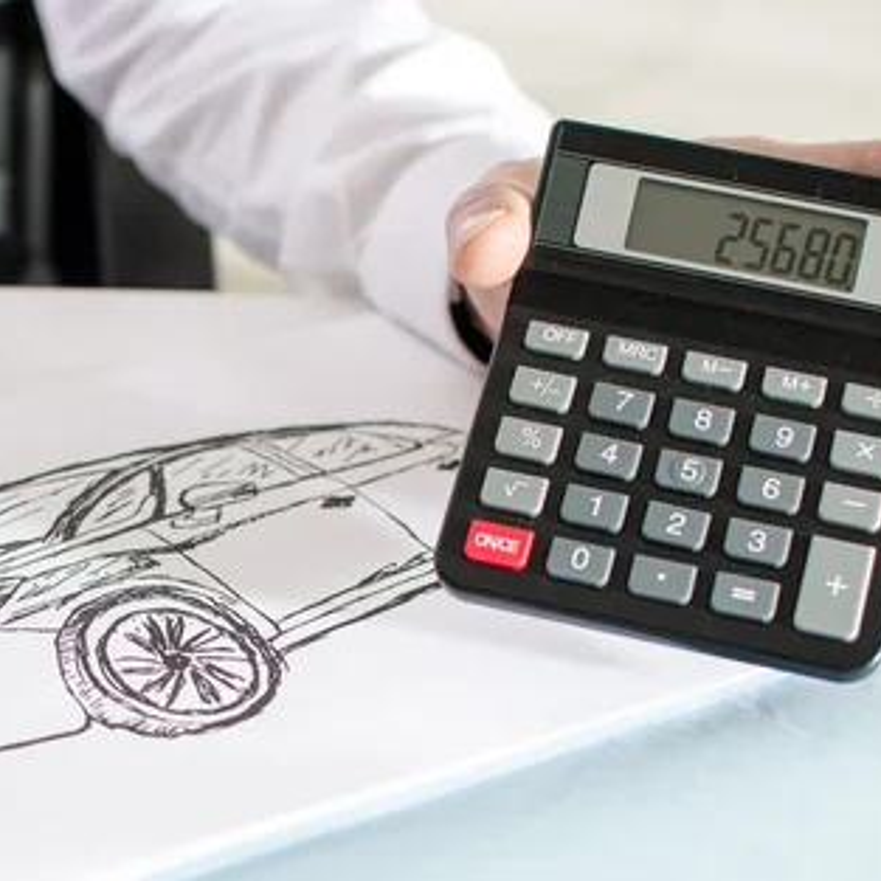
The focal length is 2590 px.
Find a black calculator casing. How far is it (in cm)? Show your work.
Position in the image: (724, 336)
Edge pixels: (595, 623), (831, 173)
Size in the image = sqrt((831 - 595)^2 + (623 - 173)^2) = 508 px
Physical size: about 13.2 cm
Distance = focal length * physical size / size in the image = 2590 * 13.2 / 508 = 67.3 cm
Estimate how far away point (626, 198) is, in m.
0.691
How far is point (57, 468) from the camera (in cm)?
71.6
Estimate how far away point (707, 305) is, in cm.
68.2
